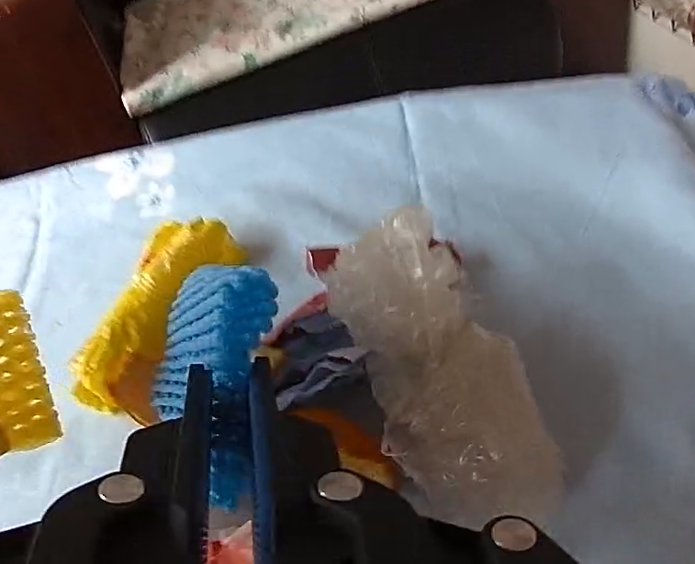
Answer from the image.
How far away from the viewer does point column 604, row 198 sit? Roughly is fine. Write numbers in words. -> Twenty-three centimetres.
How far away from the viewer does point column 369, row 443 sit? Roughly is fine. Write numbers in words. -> Seventeen centimetres.
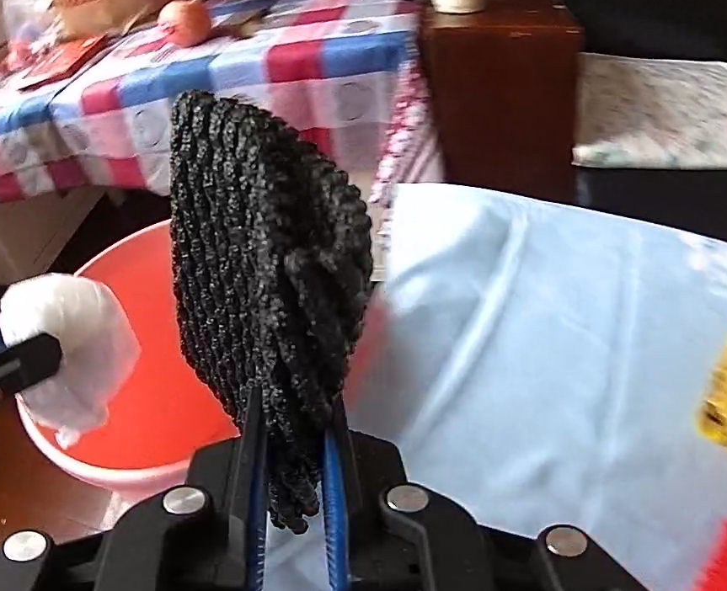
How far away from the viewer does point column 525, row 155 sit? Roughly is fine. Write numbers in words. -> Sixty-one centimetres.
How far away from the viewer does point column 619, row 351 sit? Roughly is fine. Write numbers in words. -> Twenty-nine centimetres.
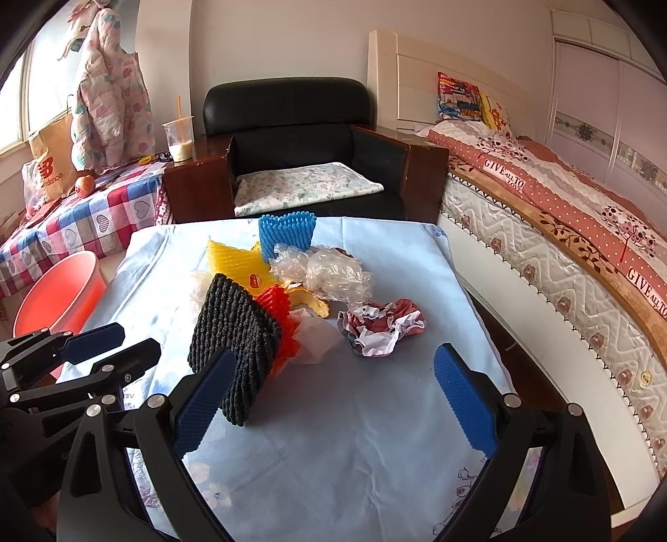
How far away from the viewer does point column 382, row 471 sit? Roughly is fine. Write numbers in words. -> Fifteen centimetres.
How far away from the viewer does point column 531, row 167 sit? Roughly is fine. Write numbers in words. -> Sixty-five centimetres.
